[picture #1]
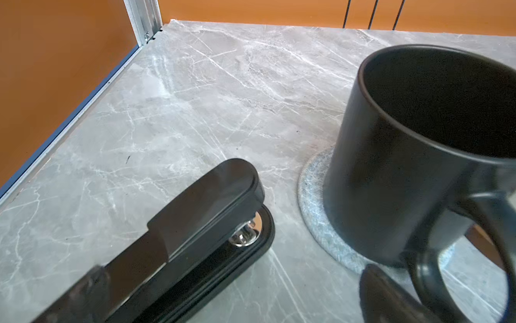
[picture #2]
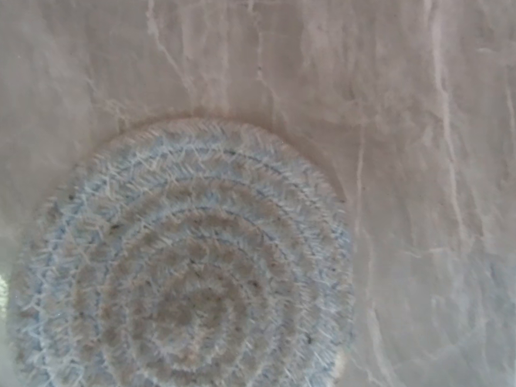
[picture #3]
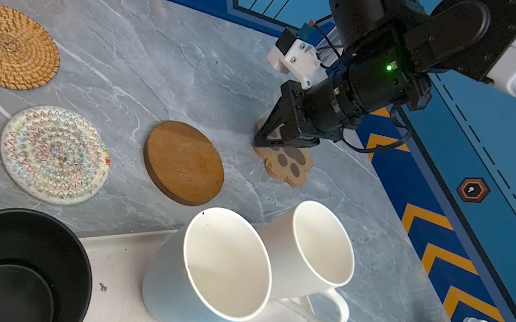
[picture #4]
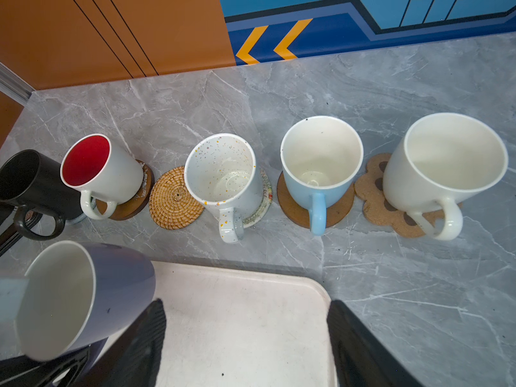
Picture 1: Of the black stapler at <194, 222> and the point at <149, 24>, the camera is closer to the black stapler at <194, 222>.
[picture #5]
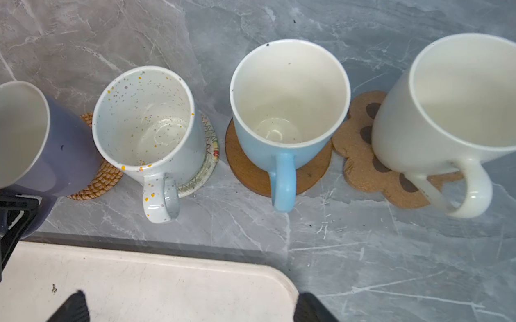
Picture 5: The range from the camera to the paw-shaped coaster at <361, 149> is 31 cm.
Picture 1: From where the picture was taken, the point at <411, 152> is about 11 cm away.
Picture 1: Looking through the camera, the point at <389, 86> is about 17 cm away.
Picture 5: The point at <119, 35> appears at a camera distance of 36 cm.
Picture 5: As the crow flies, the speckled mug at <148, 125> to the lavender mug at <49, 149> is 12 cm.
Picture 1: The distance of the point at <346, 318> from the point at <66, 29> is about 41 cm.
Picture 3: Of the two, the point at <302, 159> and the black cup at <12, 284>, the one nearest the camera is the black cup at <12, 284>.
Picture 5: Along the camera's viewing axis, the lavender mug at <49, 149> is 19 cm out.
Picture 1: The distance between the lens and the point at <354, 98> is 13 cm.
